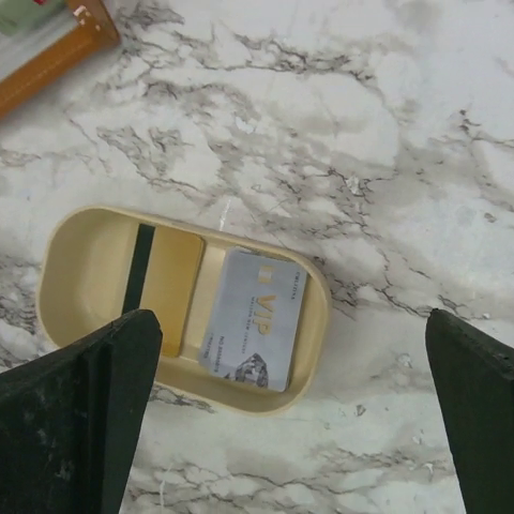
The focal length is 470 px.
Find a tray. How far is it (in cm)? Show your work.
Pixel: (318, 322)
Edge pixels: (43, 267), (322, 346)
Size in pixels = √((322 − 43)² + (346 − 267)²) = 290 px
True size ≈ 19.1 cm
Distance = focal length × true size / size in pixels = 470 × 19.1 / 290 = 31.0 cm
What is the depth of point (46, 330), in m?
0.300
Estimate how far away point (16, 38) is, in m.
0.347
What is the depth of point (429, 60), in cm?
30.1
